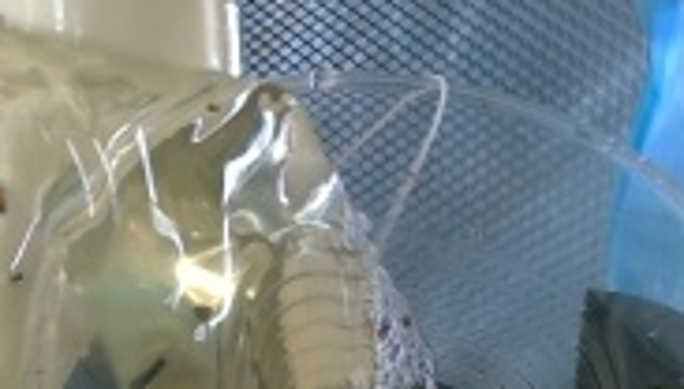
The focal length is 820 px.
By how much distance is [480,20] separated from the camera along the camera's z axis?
0.20 meters

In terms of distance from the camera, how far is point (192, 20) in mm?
135

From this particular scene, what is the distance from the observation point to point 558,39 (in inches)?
7.82

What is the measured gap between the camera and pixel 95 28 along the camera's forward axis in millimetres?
131

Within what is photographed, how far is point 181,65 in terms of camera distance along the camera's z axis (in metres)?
0.12

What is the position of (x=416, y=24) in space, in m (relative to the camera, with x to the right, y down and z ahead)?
(0.018, -0.042, 0.210)

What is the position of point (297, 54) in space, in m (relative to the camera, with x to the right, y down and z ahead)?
(-0.012, -0.036, 0.217)

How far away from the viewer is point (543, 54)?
0.20 metres

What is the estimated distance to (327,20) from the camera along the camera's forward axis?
217mm

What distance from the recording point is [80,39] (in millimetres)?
127

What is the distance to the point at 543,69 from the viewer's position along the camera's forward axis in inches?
7.83

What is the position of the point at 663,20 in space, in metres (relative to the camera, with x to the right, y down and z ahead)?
(0.061, -0.033, 0.162)
